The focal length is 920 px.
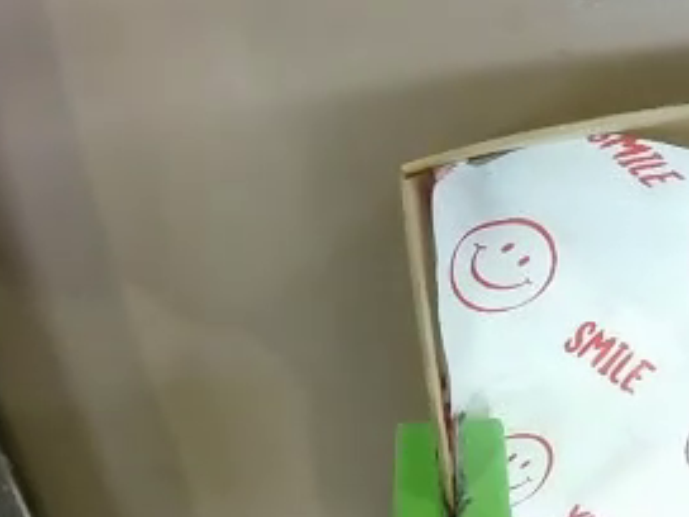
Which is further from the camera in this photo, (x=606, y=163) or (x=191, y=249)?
(x=191, y=249)

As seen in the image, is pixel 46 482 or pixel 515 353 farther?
pixel 46 482

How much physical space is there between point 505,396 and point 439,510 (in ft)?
0.130

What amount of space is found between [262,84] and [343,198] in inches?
0.95

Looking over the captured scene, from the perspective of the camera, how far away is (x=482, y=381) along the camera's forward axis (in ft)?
0.517

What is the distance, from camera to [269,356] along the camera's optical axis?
0.559ft

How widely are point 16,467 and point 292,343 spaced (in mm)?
69

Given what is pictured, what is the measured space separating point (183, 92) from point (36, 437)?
8.0 centimetres

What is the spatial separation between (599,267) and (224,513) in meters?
0.092

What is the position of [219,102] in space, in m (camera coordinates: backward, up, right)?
(-0.153, 0.026, -0.022)

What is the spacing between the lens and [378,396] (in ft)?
0.565

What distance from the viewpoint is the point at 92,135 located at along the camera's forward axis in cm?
15.7

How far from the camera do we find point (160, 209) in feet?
0.528

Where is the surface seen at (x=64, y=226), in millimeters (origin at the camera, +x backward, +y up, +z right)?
(-164, 5, -52)

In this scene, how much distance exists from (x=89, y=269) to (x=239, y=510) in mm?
58

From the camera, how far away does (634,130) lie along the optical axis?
0.453 feet

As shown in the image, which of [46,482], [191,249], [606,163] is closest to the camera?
[606,163]

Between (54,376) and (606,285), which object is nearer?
(606,285)

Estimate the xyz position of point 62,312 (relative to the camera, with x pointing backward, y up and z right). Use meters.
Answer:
(-0.170, -0.011, -0.054)

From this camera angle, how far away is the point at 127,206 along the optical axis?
16.1 cm

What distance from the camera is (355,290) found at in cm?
16.4

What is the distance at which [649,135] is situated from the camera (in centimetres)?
14.0

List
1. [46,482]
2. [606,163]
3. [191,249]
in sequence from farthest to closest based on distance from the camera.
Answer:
[46,482]
[191,249]
[606,163]
